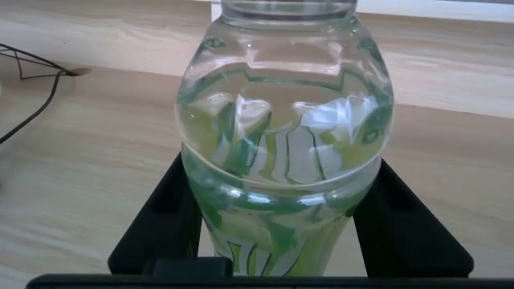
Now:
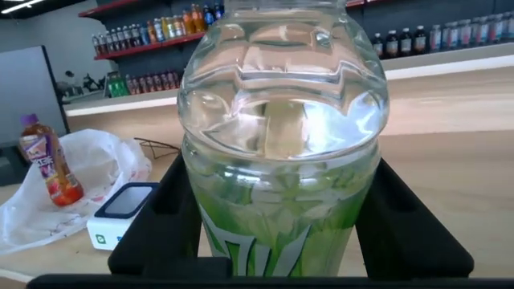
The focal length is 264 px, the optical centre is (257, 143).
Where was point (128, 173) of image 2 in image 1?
out of view
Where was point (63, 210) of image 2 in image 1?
out of view
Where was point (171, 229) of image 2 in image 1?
on the gripper
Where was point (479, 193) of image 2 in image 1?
[476, 208]
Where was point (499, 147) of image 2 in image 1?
[493, 138]
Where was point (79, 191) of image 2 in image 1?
out of view
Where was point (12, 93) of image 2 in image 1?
out of view
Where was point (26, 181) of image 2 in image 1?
out of view
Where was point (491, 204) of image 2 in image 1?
[494, 229]
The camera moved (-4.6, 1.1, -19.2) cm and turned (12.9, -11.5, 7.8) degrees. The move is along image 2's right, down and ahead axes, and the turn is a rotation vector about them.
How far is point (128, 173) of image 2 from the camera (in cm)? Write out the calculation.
In image 1: out of view, so can't triangulate
Depth by eye ≈ 59.1 cm
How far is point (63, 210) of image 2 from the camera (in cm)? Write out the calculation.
In image 1: out of view, so can't triangulate
Depth by eye ≈ 59.5 cm
